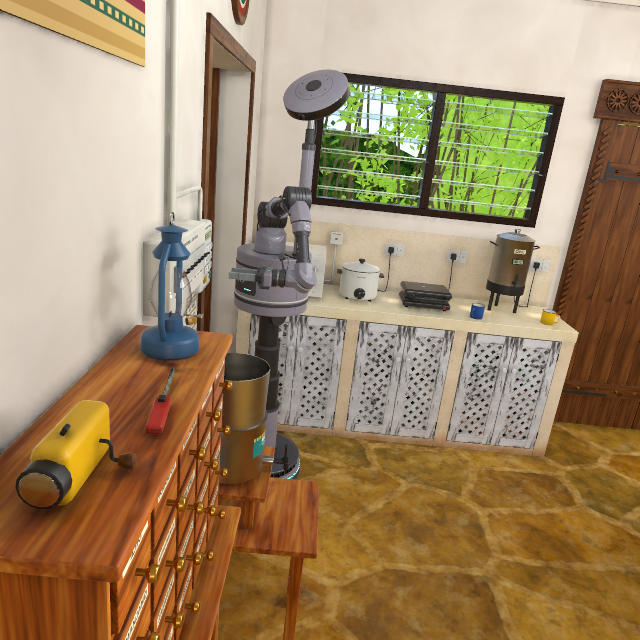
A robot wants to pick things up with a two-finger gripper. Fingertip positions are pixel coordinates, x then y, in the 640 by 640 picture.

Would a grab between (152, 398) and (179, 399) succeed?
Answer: No

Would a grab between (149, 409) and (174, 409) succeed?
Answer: Yes

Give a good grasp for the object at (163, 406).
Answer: [[145, 415], [173, 416]]

